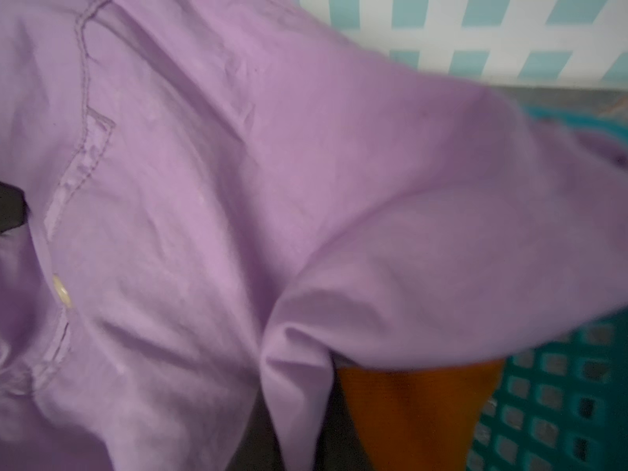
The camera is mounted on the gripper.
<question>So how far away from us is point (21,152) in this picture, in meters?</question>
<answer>0.118</answer>
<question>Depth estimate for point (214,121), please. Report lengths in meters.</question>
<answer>0.103</answer>
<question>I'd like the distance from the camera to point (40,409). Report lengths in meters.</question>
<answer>0.099</answer>
